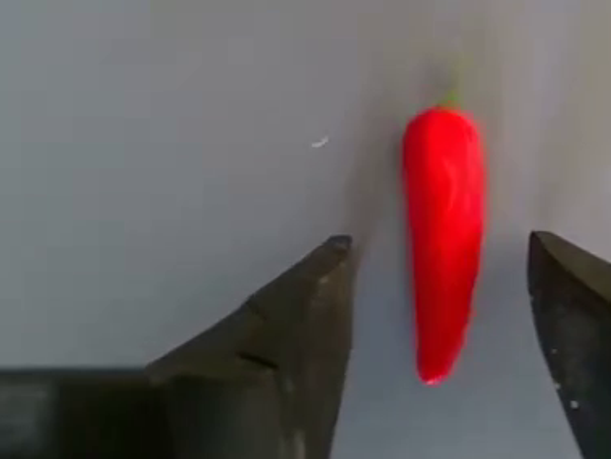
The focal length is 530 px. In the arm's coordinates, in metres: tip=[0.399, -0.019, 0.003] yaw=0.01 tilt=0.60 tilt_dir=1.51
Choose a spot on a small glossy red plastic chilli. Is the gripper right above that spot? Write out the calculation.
Small glossy red plastic chilli: pixel (443, 240)
Going straight down, the gripper lands at: (434, 266)
Offset right in the image ≈ 0.001 m
Offset up in the image ≈ 0.005 m
Image right, in the arm's axes = (cos(yaw), sin(yaw)) = (cos(0.01), sin(0.01)) = (1.000, 0.010)
Image up, in the arm's axes = (-sin(yaw), cos(yaw)) = (-0.010, 1.000)
Move = offset right × image right + offset up × image up = 0.001 × (1.000, 0.010) + 0.005 × (-0.010, 1.000) = (0.001, 0.005) m
New position = tip + move = (0.399, -0.019) + (0.001, 0.005) = (0.400, -0.014) m
Length of the move = √(0.001² + 0.005²) = 0.005 m
Lined up (within 0.02 m)? 0.005 < 0.02, so yes
